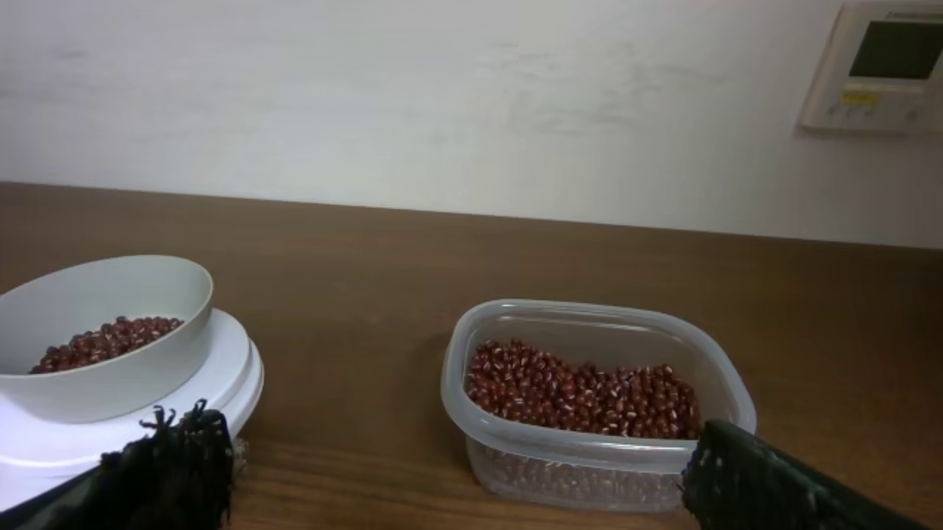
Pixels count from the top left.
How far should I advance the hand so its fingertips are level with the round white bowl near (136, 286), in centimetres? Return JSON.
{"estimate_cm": 21.5}
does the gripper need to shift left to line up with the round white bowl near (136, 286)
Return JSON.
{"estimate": true}
